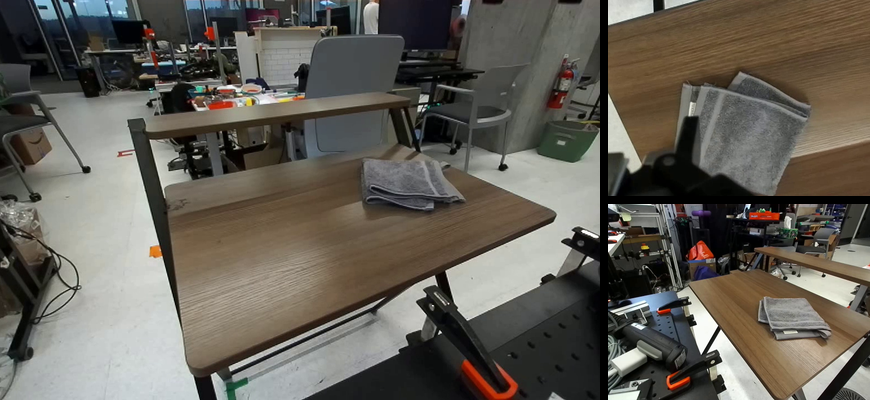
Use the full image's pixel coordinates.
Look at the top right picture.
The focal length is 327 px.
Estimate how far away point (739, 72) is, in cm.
47.9
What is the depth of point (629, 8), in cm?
112.6
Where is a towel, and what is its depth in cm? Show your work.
Pixel: (752, 134)
Edge pixels: (681, 102), (792, 153)
Size in the image = sqrt((792 - 681)^2 + (153 - 102)^2) = 122 px
Physical size ≈ 19.3 cm
Depth = focal length * physical size / size in the image = 327 * 19.3 / 122 = 51.7 cm
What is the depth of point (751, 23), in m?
0.452
